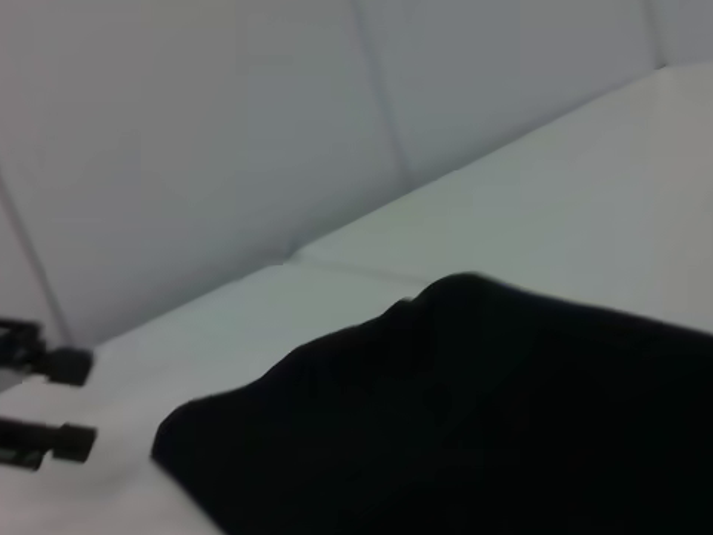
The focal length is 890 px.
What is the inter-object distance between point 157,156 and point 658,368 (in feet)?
1.750

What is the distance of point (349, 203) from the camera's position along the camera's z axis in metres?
0.964

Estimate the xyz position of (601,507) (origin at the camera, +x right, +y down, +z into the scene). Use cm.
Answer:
(10.3, 10.1, 38.5)

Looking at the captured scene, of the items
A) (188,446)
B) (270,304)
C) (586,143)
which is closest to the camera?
(188,446)

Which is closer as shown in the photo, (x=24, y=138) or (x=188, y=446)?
(x=188, y=446)

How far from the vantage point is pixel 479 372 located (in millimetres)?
528

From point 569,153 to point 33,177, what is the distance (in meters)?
0.525

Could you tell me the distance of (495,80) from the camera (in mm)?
1038

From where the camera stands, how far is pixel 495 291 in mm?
630

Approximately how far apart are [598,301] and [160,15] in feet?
1.624

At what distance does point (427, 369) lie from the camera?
54.6cm

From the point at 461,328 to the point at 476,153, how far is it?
0.487 meters

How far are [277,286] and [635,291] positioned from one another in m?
0.330

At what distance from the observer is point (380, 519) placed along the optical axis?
16.48 inches

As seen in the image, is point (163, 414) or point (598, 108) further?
point (598, 108)

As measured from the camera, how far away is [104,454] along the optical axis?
57.6 cm

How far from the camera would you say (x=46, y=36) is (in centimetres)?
78.4

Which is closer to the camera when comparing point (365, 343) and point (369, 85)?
point (365, 343)

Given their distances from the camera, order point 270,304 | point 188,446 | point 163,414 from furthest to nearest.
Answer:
point 270,304
point 163,414
point 188,446

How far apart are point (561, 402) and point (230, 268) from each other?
1.629 ft

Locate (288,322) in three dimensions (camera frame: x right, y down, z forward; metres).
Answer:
(-0.054, 0.043, 0.704)

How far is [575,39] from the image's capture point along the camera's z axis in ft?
3.560

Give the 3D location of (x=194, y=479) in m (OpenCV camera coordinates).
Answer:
(-0.088, 0.116, 0.494)
